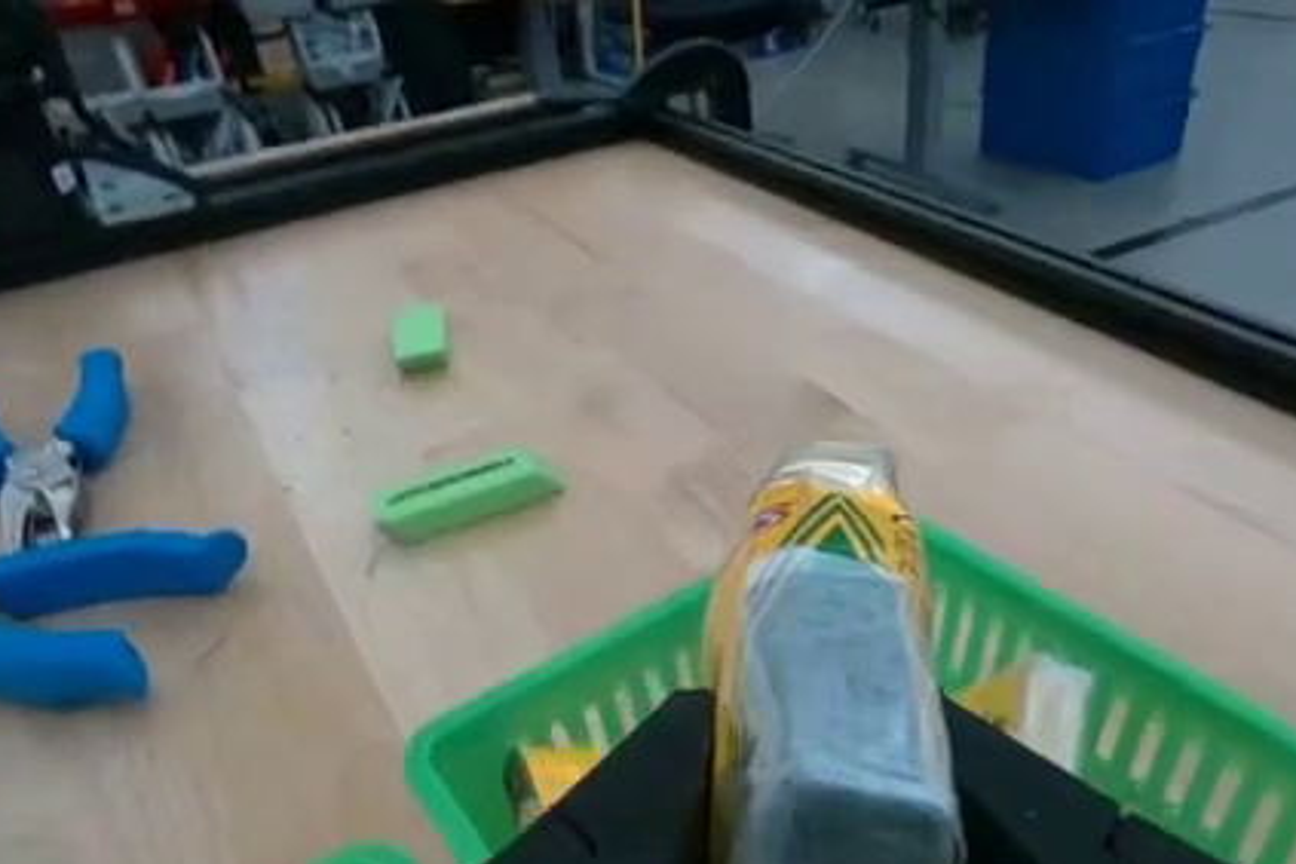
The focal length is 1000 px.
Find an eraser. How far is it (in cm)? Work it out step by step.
Pixel: (497, 485)
Edges: (377, 523), (546, 466)
Size in the image = sqrt((546 - 377)^2 + (523 - 466)^2) = 178 px
Actual size ≈ 5.5 cm
Distance from the camera = focal length * actual size / size in the image = 1000 * 5.5 / 178 = 30.9 cm
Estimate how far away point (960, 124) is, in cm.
347.2
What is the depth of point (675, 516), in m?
0.313
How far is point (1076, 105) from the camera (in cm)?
293.8
